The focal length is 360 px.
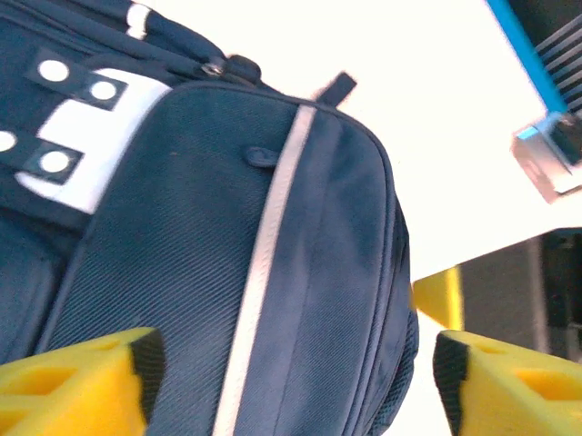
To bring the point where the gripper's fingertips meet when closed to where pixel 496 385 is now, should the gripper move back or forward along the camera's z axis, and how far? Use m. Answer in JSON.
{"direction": "back", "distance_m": 0.028}

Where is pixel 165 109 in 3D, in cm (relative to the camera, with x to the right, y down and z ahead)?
(-7.9, -6.9, 22.4)

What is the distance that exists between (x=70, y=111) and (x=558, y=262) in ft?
0.947

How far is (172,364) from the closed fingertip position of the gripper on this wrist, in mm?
110

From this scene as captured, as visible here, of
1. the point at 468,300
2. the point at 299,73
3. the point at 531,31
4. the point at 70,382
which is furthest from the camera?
the point at 531,31

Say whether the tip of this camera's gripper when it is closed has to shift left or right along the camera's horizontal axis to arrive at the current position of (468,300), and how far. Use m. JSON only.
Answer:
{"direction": "right", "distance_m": 0.082}

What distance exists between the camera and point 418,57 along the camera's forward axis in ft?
1.593

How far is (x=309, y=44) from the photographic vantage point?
16.83 inches

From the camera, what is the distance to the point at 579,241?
15.2cm

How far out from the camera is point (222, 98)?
0.758 feet

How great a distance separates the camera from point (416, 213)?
0.416 metres

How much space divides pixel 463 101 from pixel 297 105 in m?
0.362

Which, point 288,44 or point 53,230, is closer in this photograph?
point 53,230

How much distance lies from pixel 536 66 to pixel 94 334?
27.80 inches

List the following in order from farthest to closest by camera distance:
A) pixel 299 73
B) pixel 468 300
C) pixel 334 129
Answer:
pixel 299 73, pixel 334 129, pixel 468 300

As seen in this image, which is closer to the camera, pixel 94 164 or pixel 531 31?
pixel 94 164

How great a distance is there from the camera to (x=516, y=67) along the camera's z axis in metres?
0.553

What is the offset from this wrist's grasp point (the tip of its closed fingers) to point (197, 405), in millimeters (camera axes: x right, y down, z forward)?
(-48, 60, 82)

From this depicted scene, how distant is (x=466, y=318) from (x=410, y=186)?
0.279 m

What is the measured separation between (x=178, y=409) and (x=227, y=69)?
23.9cm

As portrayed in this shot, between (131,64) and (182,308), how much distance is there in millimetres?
187

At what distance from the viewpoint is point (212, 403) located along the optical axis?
0.579ft

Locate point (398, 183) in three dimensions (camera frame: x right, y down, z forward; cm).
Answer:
(12.7, -4.0, 41.8)

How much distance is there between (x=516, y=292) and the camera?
0.510 ft

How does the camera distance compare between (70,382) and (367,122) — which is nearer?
(70,382)

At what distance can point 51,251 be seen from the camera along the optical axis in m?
0.199

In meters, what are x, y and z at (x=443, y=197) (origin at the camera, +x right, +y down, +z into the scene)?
(0.188, -0.025, 0.435)
